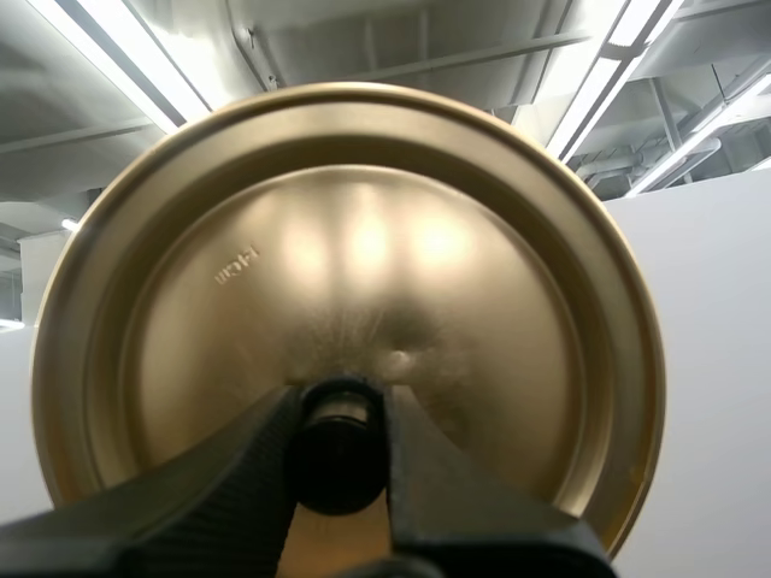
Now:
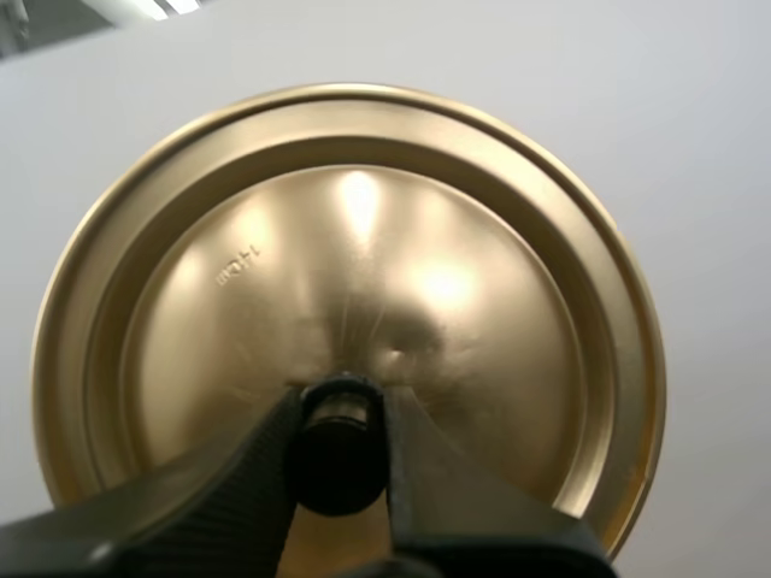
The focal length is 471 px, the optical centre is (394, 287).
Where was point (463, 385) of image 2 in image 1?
moved
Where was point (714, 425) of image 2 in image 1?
out of view
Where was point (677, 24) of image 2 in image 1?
[665, 266]
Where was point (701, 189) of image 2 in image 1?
[700, 400]
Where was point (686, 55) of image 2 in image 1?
[675, 290]
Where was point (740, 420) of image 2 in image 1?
out of view
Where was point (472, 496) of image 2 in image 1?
on the gripper
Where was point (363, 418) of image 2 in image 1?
on the gripper
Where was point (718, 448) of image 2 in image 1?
out of view
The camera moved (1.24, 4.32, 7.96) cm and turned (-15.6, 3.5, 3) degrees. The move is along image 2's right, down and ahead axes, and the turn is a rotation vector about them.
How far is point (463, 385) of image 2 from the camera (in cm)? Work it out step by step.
Match in image 1: it moved, so can't triangulate
Estimated depth ≈ 14.7 cm
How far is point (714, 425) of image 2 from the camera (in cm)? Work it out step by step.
Match in image 1: out of view, so can't triangulate
Estimated depth ≈ 36.7 cm
